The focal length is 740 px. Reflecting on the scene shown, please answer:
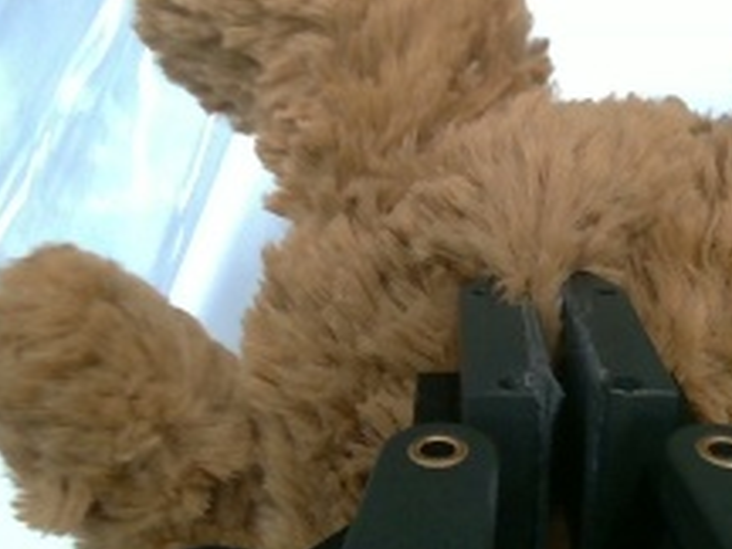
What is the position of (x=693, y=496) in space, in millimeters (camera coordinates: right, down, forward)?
(29, 20, 62)

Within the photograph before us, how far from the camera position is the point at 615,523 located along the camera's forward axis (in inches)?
3.08

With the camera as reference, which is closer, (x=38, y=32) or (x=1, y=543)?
(x=1, y=543)

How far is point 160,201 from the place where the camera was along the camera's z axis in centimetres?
33.6

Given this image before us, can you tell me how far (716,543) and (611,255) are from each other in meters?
0.069

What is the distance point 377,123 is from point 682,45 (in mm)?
201

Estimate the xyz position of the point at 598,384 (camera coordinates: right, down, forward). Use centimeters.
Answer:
(2.6, 1.2, 7.8)

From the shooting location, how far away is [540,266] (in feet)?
0.386

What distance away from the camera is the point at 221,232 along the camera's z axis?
321mm

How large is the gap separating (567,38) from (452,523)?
0.288 meters

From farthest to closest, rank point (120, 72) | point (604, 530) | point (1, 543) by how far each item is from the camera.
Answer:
point (120, 72)
point (1, 543)
point (604, 530)

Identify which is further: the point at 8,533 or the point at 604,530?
the point at 8,533

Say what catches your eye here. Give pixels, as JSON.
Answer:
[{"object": "bear", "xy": [699, 194]}]

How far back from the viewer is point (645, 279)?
0.116 meters

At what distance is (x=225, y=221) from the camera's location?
0.323 metres

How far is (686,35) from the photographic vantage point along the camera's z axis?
0.293 metres

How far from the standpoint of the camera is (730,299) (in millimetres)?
110

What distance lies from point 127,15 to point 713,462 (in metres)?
0.381
